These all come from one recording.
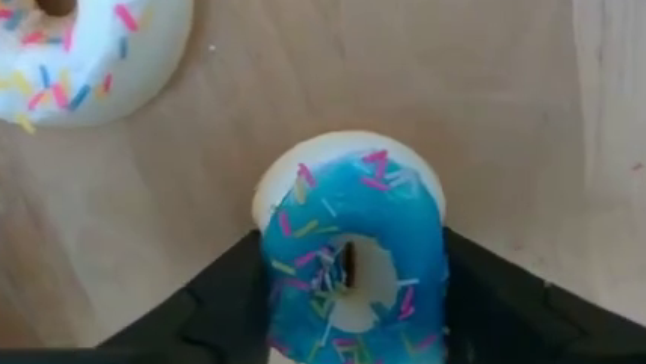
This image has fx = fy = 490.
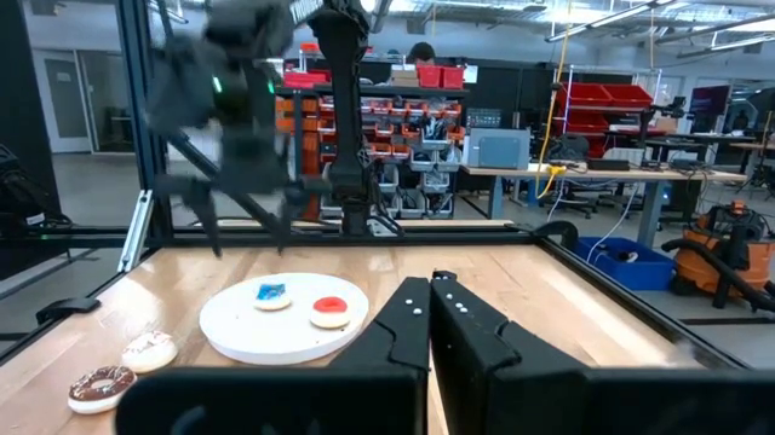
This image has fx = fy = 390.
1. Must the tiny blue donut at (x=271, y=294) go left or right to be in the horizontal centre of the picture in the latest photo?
right
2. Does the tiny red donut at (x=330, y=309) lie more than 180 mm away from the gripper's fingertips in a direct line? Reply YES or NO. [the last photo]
YES
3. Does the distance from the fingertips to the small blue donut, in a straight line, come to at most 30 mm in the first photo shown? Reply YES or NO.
YES
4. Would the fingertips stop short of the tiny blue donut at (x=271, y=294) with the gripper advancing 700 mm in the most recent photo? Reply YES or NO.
NO
